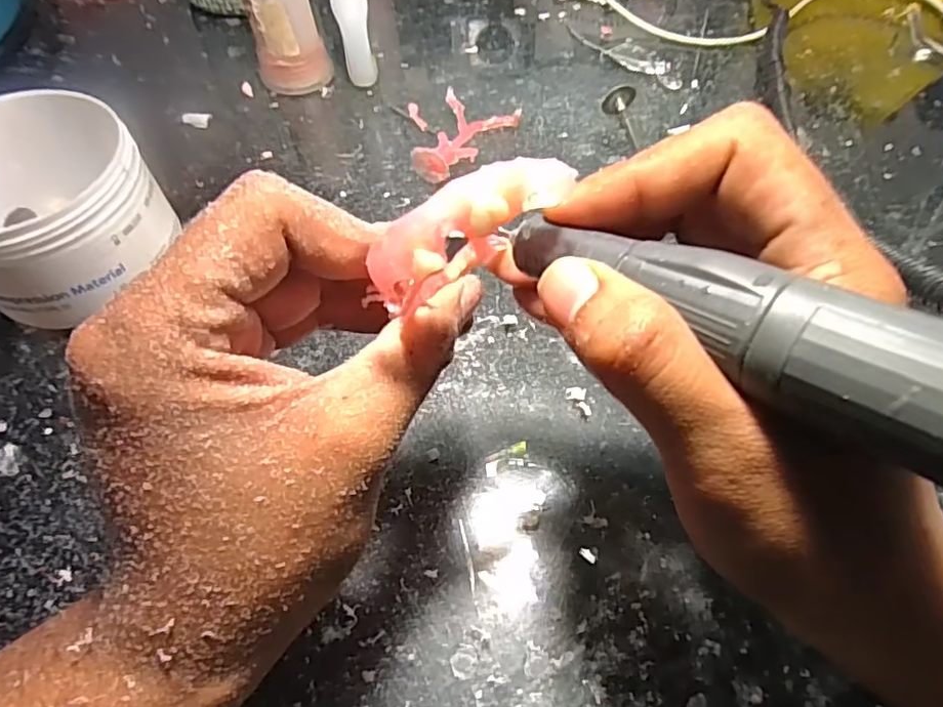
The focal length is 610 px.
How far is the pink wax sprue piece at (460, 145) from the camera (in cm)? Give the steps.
Opposite edges: (408, 114), (521, 114)
Actual size ≈ 6.3 cm
Size in the image = 521 - 408 = 113 px
Depth = focal length * actual size / size in the image = 610 * 6.3 / 113 = 34.0 cm
